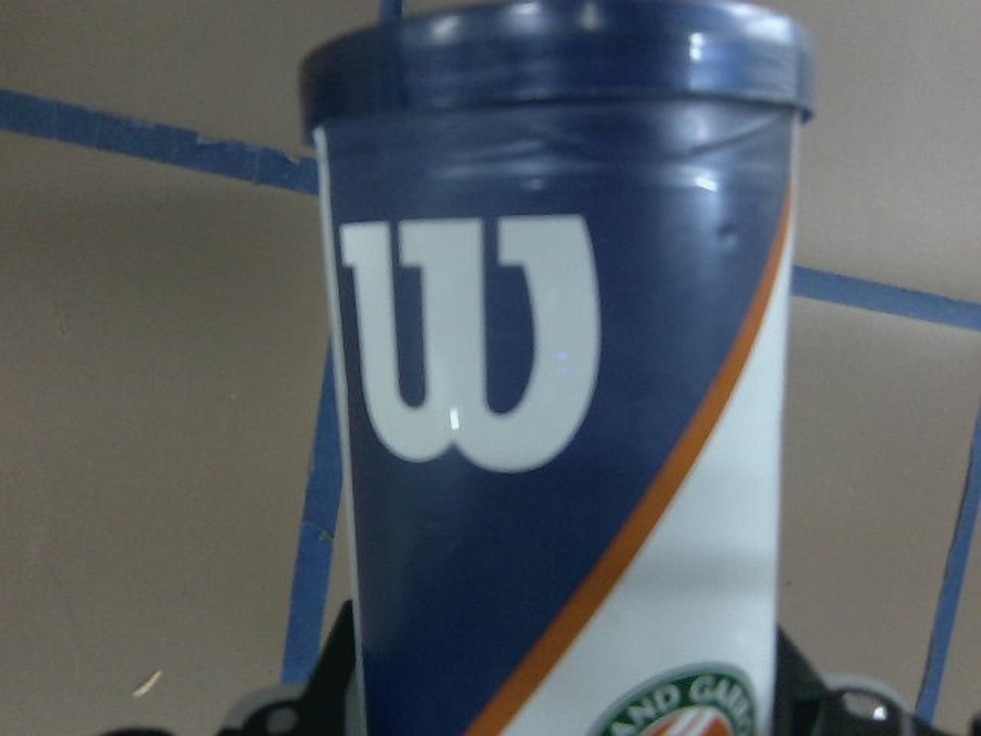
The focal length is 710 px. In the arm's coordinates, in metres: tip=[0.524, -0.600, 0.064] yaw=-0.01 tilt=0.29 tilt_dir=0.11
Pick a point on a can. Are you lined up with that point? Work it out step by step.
Can: at (557, 177)
Where the gripper would land: (474, 541)
Offset right in the image ≈ -0.023 m, after correcting for the viewing angle (in raw pixels, the point is right of the landing spot)
Offset up in the image ≈ 0.085 m
Image right, in the arm's axes = (cos(yaw), sin(yaw)) = (cos(-0.01), sin(-0.01)) = (1.000, -0.010)
Image up, in the arm's axes = (-sin(yaw), cos(yaw)) = (0.010, 1.000)
Move = offset right * image right + offset up * image up = -0.023 * (1.000, -0.010) + 0.085 * (0.010, 1.000) = (-0.022, 0.085) m
New position = tip + move = (0.524, -0.600) + (-0.022, 0.085) = (0.502, -0.515) m
Distance to move = sqrt((-0.022)^2 + 0.085^2) = 0.088 m
Lined up (within 0.02 m)? 0.088 >= 0.02, so no
